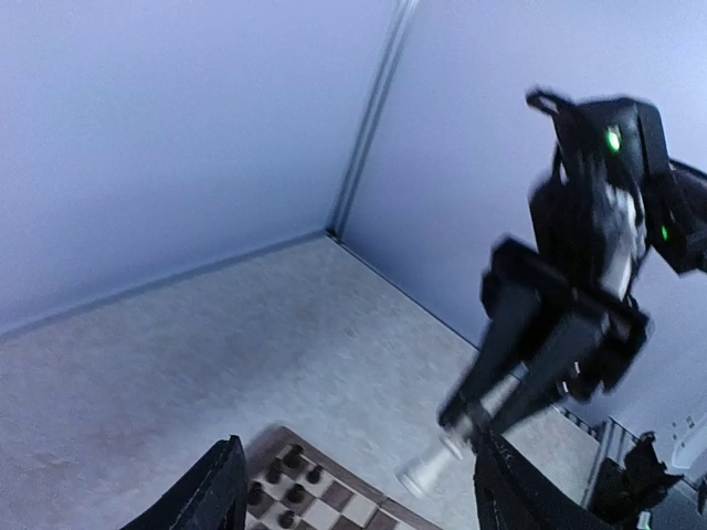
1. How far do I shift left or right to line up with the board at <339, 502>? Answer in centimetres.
left 1.7
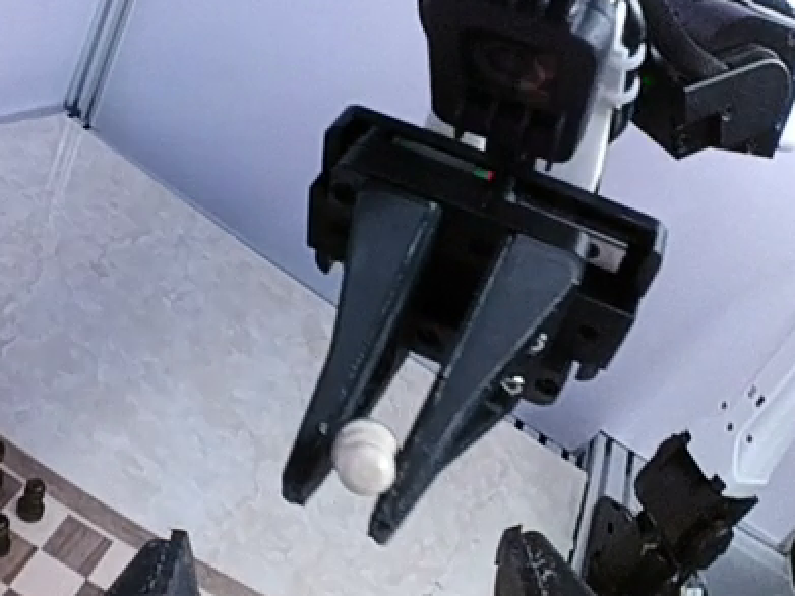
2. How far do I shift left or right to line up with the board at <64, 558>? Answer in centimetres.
left 14.4
